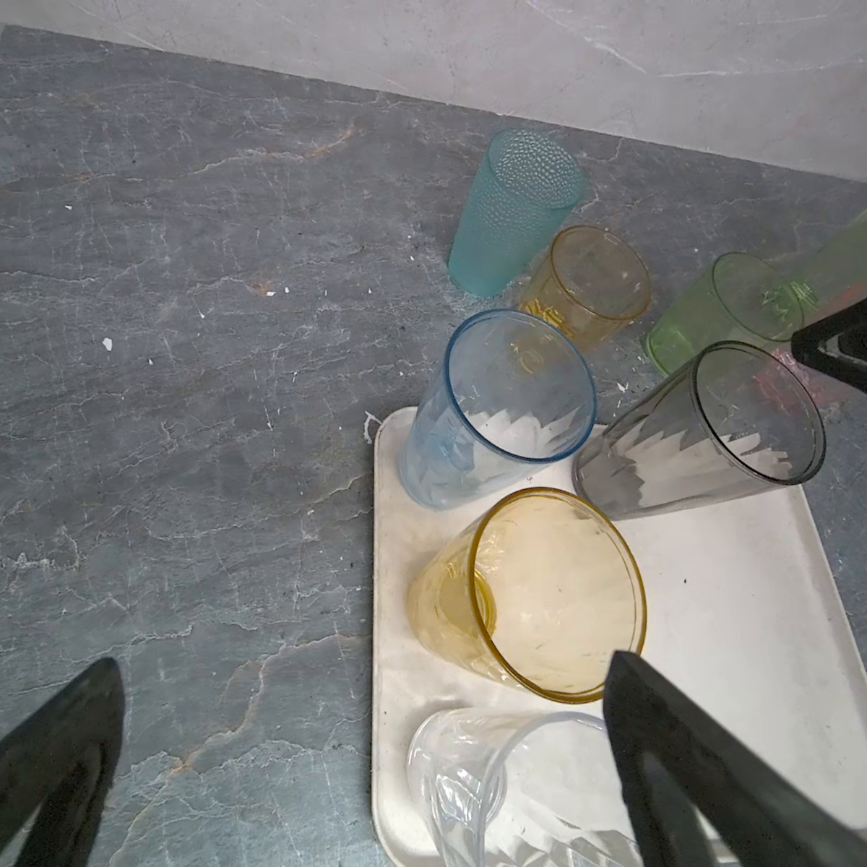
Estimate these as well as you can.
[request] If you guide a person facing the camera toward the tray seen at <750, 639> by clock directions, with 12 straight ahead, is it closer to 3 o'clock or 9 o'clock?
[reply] 9 o'clock
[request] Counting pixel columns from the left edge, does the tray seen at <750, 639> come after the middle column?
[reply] yes
